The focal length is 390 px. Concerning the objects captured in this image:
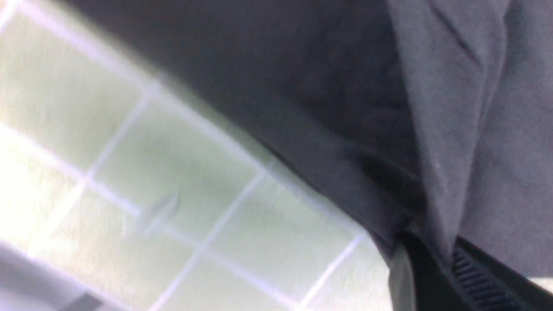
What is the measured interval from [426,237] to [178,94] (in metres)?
0.087

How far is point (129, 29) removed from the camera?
122 millimetres

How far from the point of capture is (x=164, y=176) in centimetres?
13.5

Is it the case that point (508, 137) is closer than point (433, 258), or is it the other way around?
point (433, 258)

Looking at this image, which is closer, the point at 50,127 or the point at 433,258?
the point at 433,258

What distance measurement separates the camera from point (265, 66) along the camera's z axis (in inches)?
4.99

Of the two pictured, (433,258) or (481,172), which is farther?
(481,172)

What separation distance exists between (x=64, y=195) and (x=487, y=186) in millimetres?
148

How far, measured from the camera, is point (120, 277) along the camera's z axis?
0.469 feet

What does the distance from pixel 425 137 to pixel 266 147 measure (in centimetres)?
5.5

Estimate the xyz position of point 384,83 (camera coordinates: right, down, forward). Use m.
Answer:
(0.034, -0.027, 0.133)

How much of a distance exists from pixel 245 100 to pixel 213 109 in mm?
11

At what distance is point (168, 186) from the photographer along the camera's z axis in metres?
0.136

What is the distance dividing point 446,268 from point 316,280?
6.8 centimetres

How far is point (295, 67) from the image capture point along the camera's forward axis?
0.129 meters

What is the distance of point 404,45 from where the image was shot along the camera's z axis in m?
0.130

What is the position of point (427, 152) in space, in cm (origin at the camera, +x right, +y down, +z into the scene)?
(4.9, -0.3, 13.5)

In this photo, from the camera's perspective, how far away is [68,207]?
0.134 meters

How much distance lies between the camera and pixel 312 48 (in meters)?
0.128

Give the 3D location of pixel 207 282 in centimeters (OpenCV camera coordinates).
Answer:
(-2.9, 4.5, 14.7)

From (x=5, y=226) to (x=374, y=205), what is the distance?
0.127 metres
